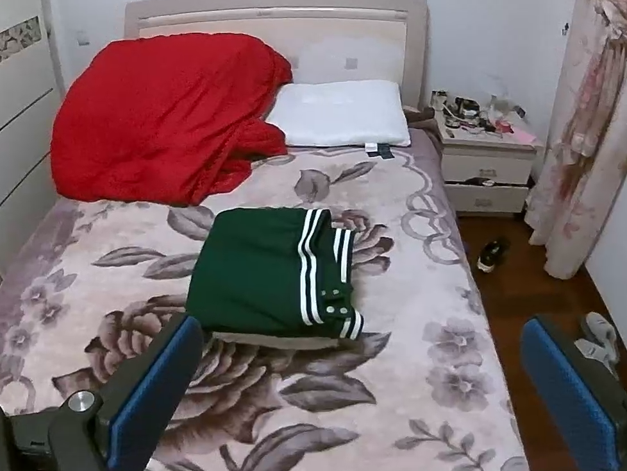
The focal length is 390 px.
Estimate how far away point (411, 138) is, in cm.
177.8
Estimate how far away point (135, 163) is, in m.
1.223
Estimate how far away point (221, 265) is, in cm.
91.9
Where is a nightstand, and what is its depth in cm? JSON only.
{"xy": [472, 154], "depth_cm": 180.6}
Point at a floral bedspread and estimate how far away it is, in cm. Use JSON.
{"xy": [319, 470], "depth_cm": 68.3}
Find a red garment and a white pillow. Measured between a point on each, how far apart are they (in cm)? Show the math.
Red garment: pixel (159, 120), depth: about 125.5 cm
White pillow: pixel (333, 114), depth: about 163.2 cm
Difference in the image plane: about 61.2 cm
Depth difference = 163.2 - 125.5 = 37.7 cm
Distance = sqrt(difference in the image plane^2 + depth difference^2) = sqrt(61.2^2 + 37.7^2) = 71.9 cm
